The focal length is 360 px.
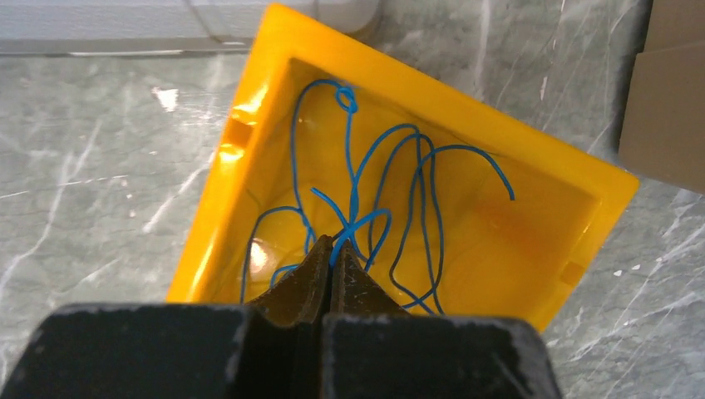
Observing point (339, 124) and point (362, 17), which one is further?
point (339, 124)

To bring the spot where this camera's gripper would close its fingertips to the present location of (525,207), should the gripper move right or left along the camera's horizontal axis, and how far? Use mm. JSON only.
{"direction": "right", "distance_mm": 74}

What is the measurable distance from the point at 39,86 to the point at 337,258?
0.16 m

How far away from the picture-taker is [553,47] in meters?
0.17

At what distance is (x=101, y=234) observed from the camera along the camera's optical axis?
18.4cm

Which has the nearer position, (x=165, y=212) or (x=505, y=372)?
(x=505, y=372)

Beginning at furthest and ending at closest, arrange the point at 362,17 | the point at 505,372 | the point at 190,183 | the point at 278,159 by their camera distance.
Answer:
the point at 190,183 → the point at 278,159 → the point at 362,17 → the point at 505,372

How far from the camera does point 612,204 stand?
10.8 centimetres

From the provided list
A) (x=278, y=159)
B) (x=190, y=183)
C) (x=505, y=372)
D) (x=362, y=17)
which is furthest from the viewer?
(x=190, y=183)

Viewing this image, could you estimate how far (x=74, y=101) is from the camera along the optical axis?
166 millimetres

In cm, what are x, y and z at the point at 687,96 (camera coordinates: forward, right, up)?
(13.6, 12.9, 4.1)

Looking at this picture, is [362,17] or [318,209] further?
[318,209]

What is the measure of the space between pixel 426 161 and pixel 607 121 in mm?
95

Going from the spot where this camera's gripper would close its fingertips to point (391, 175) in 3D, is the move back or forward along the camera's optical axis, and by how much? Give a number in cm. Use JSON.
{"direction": "forward", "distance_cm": 2.9}

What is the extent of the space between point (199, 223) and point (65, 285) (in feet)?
0.47

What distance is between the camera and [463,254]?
17.6 cm

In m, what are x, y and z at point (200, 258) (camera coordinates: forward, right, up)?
(0.107, -0.045, -0.017)

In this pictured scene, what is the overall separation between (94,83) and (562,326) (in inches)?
11.06

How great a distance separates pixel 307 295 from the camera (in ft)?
0.28

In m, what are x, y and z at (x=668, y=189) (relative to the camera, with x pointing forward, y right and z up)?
(0.192, 0.171, 0.007)

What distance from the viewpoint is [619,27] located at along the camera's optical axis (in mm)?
168

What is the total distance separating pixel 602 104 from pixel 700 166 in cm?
5.7

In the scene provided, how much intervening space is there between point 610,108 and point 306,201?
16.0 centimetres

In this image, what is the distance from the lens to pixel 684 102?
138 millimetres

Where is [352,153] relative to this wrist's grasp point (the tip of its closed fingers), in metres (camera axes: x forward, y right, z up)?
(0.025, 0.007, 0.041)

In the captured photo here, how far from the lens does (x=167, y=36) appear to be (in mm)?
121

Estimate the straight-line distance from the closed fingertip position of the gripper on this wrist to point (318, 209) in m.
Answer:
0.04
